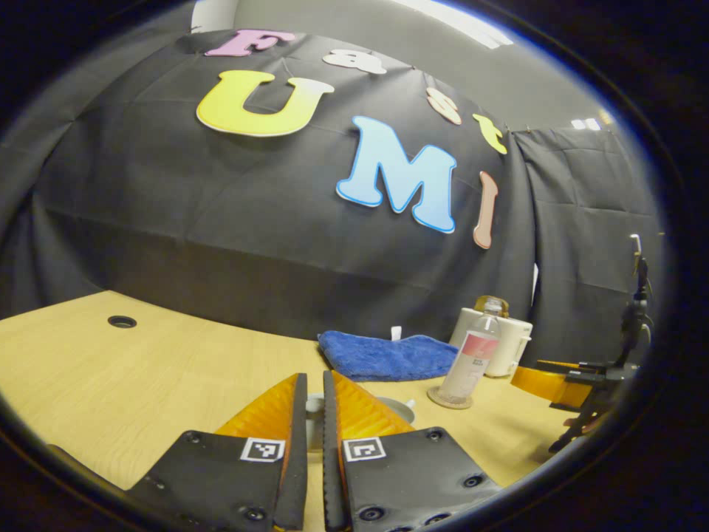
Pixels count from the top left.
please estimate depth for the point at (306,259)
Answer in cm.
About 51.9 centimeters.
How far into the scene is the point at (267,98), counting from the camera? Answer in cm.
About 45.9 centimeters.
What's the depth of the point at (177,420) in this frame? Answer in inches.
About 5.2 inches.
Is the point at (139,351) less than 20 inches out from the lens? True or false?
True.
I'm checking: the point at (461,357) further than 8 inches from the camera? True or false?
True.
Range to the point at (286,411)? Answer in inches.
About 3.4 inches.
